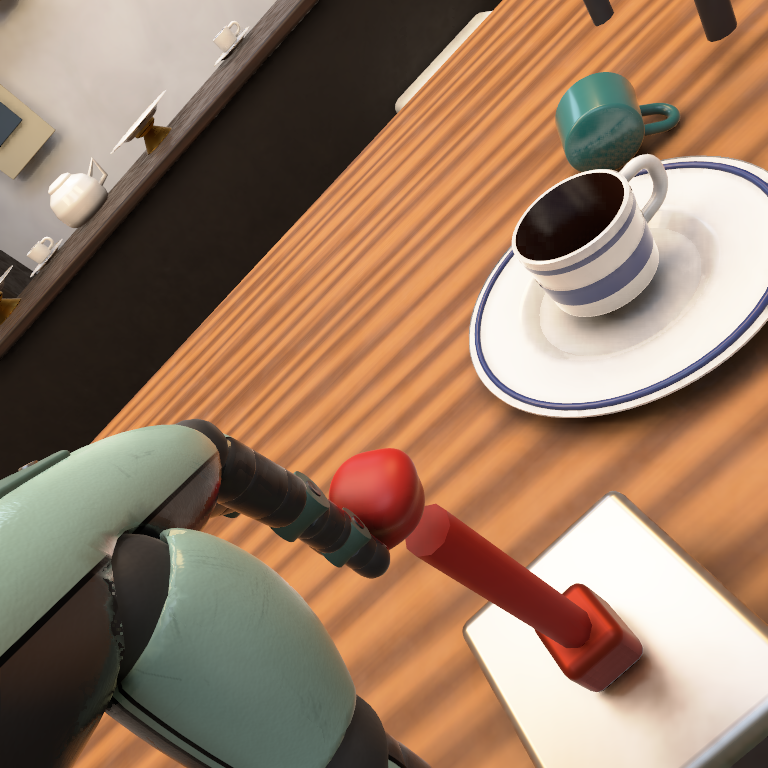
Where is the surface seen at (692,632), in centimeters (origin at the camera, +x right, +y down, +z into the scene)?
(14.5, 11.7, 26.6)

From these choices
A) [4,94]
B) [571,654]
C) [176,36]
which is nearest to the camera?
[571,654]

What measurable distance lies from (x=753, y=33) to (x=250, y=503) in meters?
0.69

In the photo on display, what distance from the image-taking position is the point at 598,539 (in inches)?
12.56

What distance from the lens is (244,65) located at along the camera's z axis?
5.161 feet

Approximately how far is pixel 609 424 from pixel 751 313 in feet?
0.38

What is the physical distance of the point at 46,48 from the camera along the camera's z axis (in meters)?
2.87

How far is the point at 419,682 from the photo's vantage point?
40.4 centimetres

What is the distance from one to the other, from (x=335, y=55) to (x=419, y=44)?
26.9 cm

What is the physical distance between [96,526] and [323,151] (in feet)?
6.13

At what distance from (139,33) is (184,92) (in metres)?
0.33

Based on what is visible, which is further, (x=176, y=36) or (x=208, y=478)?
(x=176, y=36)

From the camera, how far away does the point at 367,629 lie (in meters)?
0.46

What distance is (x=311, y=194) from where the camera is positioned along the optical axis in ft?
5.99

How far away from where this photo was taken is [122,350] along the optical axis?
1851mm

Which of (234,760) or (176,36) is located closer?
(234,760)

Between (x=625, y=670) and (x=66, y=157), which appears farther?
(x=66, y=157)

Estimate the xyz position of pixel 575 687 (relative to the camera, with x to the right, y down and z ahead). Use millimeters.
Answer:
(96, 153, 285)

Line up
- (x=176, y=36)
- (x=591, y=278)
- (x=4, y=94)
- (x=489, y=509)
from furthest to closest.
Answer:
(x=176, y=36) > (x=4, y=94) > (x=489, y=509) > (x=591, y=278)

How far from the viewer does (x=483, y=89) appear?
2.953 ft

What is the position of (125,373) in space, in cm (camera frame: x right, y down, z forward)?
(-86.3, -3.5, 189.1)

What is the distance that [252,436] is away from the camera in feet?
2.50

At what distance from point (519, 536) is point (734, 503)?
5.57 inches
